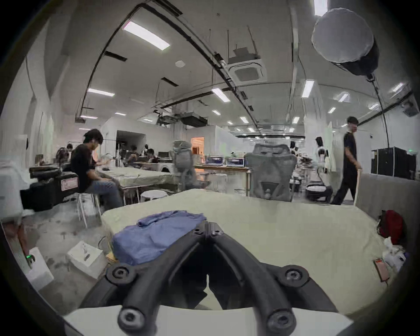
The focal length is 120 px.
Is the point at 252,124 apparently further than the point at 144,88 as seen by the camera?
Yes

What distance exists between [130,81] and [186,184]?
6.337 meters

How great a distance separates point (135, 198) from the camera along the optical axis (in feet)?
5.876

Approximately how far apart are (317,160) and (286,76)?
4701mm

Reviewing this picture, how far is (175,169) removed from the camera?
6.827 ft

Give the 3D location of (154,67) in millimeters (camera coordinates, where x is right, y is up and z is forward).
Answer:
(-2455, 4442, 3944)

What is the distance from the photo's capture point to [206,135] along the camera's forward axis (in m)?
7.680

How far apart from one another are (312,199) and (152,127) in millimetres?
8414

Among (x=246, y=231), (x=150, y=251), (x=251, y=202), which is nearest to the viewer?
(x=150, y=251)

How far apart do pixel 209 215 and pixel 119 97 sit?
27.807ft

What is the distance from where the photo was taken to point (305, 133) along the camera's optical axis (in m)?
4.644

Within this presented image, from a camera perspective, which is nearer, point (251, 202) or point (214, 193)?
point (251, 202)

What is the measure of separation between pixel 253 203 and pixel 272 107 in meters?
7.878

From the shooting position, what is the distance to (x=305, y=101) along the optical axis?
4309mm

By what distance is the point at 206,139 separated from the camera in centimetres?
770.6

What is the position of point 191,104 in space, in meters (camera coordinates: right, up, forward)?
(-1.237, 4.288, 7.695)

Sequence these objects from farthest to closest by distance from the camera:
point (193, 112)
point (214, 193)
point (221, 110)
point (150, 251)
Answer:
1. point (221, 110)
2. point (193, 112)
3. point (214, 193)
4. point (150, 251)

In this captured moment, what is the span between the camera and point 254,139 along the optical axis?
26.749ft

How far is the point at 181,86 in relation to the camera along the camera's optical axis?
238.53 inches

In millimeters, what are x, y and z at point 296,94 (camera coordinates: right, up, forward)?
(4537, 3859, 4742)

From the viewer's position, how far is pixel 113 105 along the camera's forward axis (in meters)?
5.239

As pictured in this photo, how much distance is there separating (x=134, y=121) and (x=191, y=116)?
3407 mm

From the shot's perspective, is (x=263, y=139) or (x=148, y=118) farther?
(x=263, y=139)
